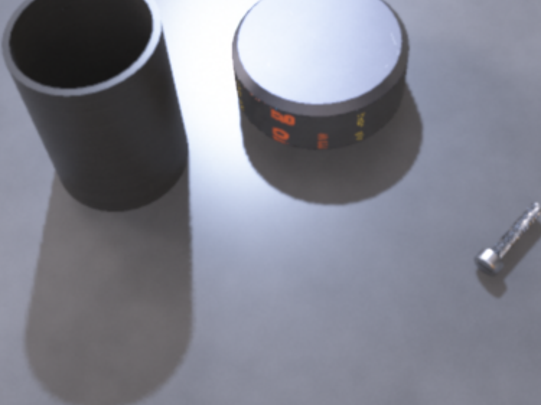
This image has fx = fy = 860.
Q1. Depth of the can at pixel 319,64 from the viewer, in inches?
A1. 15.8in

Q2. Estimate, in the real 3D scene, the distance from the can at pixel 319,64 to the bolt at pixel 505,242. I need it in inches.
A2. 4.5in

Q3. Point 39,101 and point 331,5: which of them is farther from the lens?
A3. Point 331,5

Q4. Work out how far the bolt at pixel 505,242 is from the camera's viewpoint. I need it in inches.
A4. 14.9in

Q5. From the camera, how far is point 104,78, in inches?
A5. 16.4in

